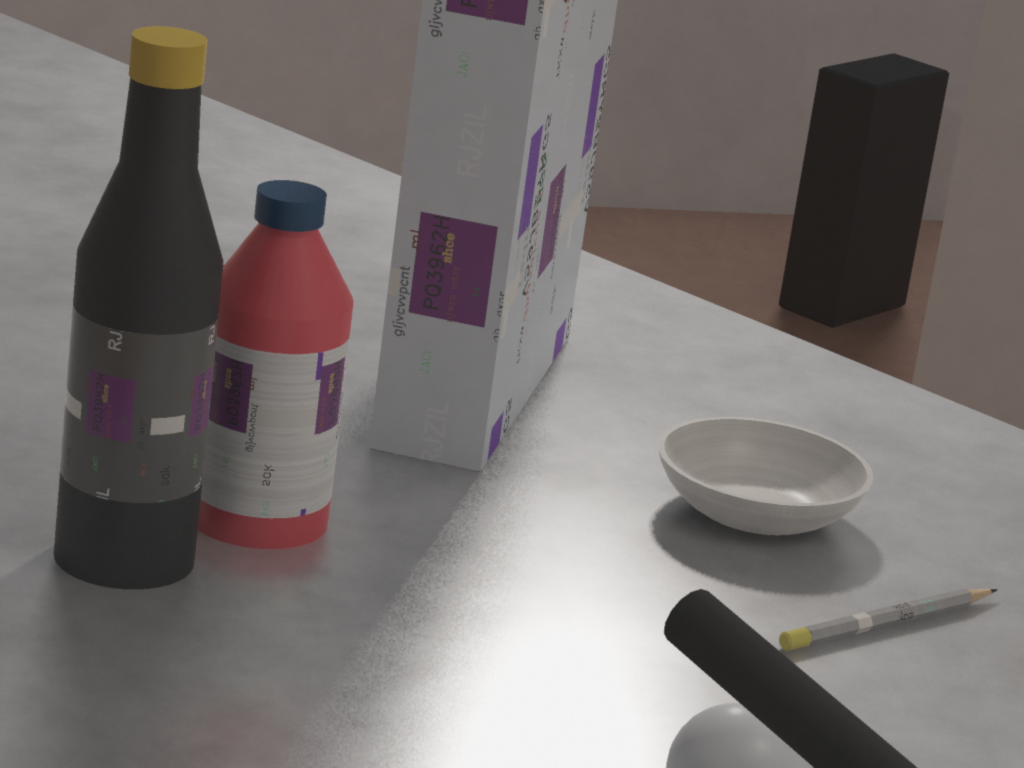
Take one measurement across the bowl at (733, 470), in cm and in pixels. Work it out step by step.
Physical size ≈ 9.6 cm
Edge pixels: (660, 456), (863, 497)
Apparent size = √((863 − 660)² + (497 − 456)²) = 207 px
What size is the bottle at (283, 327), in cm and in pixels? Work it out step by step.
Physical size ≈ 16.1 cm
Edge pixels: (262, 548), (298, 181)
Apparent size = √((298 − 262)² + (548 − 181)²) = 369 px
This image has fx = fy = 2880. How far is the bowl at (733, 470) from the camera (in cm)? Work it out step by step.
Depth = focal length × physical size ÷ apparent size = 2880 × 9.6 ÷ 207 = 133.6 cm
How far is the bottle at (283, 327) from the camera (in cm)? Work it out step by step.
Depth = focal length × physical size ÷ apparent size = 2880 × 16.1 ÷ 369 = 125.7 cm
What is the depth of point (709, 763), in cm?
105.0
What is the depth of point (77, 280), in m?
1.175
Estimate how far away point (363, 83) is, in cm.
449.0
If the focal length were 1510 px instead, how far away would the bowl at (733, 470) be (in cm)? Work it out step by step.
Depth = focal length × physical size ÷ apparent size = 1510 × 9.6 ÷ 207 = 70.0 cm
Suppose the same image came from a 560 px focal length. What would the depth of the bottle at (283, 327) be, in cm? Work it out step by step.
Depth = focal length × physical size ÷ apparent size = 560 × 16.1 ÷ 369 = 24.4 cm
